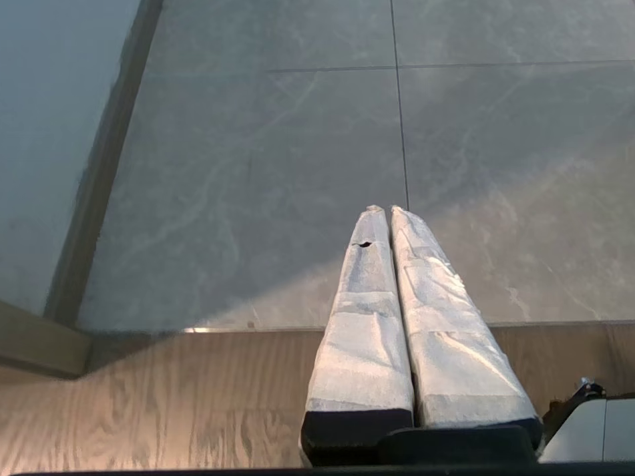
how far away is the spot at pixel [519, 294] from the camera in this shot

Depth: 29.1 inches.

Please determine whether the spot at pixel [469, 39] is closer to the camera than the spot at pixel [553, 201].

no

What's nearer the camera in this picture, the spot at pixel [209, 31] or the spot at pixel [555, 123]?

I'd say the spot at pixel [555, 123].

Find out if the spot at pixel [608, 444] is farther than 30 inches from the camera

no

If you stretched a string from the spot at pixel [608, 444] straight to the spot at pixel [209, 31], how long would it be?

~45.9 inches

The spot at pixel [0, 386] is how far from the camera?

Maybe 30.0 inches.

